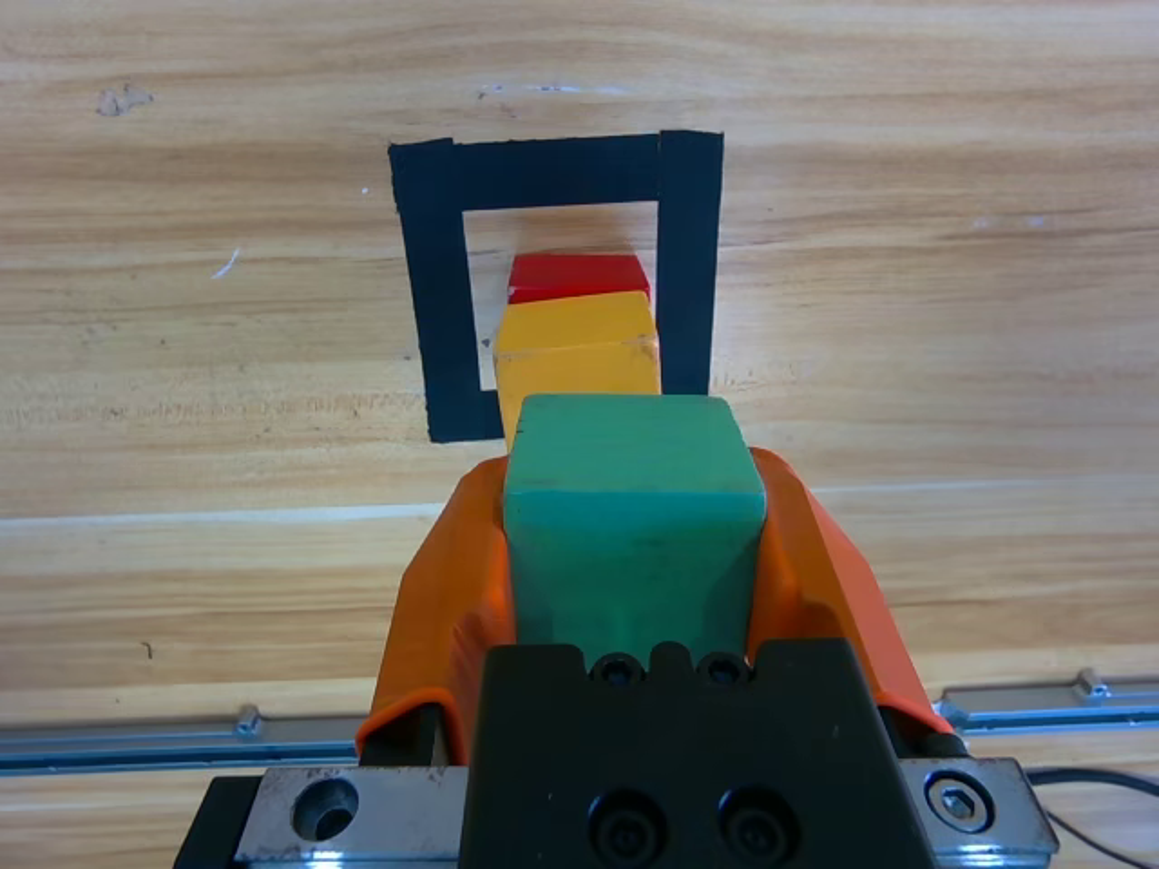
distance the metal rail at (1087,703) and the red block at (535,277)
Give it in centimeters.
That's roughly 32.0 centimeters.
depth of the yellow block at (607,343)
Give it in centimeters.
It's 16.5 centimeters away.
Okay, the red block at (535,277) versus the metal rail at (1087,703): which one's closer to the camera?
The red block is closer to the camera.
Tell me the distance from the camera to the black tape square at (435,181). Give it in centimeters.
Depth: 22.2 centimeters.
